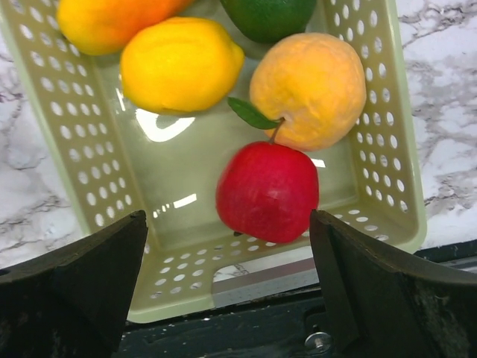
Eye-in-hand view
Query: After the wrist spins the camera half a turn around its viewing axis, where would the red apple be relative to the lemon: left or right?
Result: left
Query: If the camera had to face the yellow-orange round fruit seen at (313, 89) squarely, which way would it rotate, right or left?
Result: right
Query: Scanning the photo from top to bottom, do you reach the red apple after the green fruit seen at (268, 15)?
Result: yes
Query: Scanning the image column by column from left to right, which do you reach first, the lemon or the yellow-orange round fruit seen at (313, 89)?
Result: the lemon
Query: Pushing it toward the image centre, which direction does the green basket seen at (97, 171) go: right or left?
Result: right
